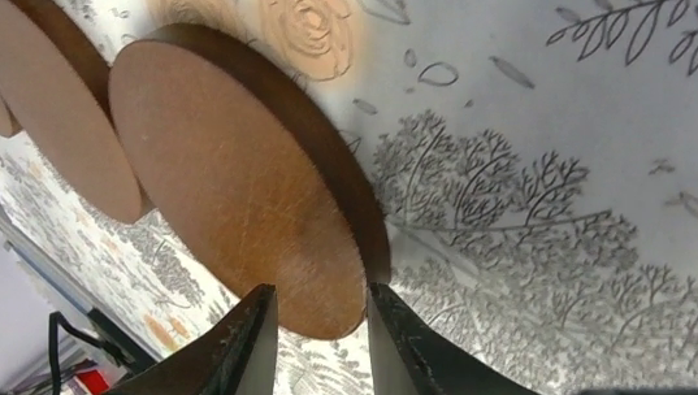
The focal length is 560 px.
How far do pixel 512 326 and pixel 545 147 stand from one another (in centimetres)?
5.4

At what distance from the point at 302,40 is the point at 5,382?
82.9 cm

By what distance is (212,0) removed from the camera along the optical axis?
138mm

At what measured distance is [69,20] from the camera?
0.192 meters

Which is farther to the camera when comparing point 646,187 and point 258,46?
point 258,46

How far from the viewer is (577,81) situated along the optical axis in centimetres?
9.1

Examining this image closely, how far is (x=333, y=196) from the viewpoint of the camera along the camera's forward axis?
134mm

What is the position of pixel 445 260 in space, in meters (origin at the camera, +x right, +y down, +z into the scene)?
(0.023, 0.016, 0.138)

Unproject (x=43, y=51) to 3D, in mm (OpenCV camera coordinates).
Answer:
(-109, -52, 198)

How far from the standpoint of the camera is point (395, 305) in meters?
0.119

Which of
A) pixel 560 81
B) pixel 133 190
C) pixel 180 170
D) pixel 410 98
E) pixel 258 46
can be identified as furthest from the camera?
pixel 133 190

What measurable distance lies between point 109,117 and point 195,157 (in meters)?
0.052

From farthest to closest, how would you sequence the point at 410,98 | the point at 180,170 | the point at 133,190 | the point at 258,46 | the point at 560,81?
the point at 133,190
the point at 180,170
the point at 258,46
the point at 410,98
the point at 560,81

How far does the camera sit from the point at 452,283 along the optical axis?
0.466 feet

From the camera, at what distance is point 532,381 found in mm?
144

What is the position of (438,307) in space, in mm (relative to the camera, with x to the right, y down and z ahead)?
(24, 30, 152)

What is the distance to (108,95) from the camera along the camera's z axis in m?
0.195

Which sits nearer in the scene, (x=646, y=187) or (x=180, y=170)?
(x=646, y=187)

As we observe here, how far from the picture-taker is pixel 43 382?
72.9cm

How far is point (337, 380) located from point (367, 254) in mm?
107

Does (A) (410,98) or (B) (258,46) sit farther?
(B) (258,46)

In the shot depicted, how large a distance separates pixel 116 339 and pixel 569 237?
1.576 feet

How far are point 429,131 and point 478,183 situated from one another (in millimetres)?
15
